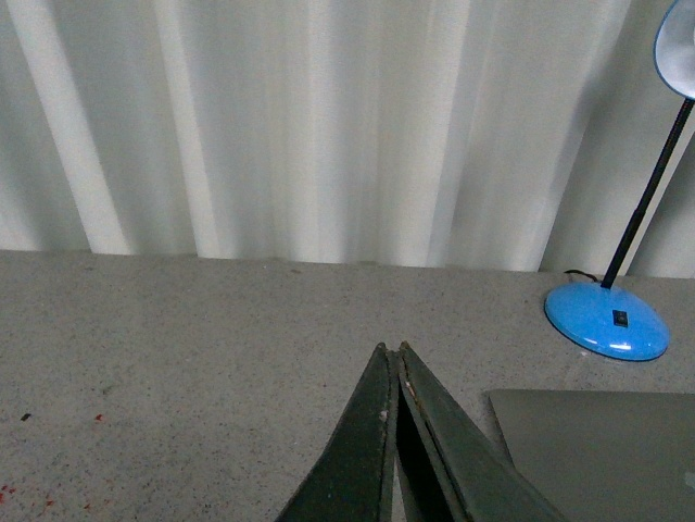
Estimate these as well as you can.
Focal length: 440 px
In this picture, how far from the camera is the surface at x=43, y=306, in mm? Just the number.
511
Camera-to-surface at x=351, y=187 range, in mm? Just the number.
577
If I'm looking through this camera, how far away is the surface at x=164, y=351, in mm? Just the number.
456
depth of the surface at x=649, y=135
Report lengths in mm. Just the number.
527
